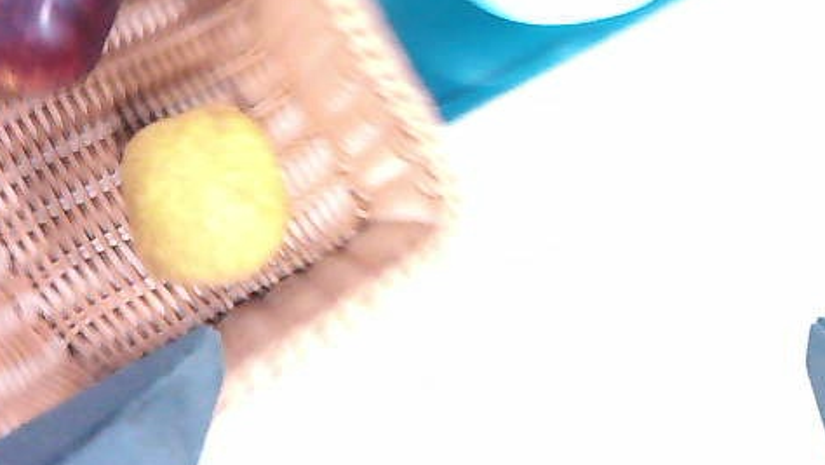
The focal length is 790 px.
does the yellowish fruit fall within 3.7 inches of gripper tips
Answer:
no
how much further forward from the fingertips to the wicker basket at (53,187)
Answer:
7.8 inches
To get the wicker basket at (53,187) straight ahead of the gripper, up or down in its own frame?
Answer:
down
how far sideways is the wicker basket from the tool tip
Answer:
7.6 inches left
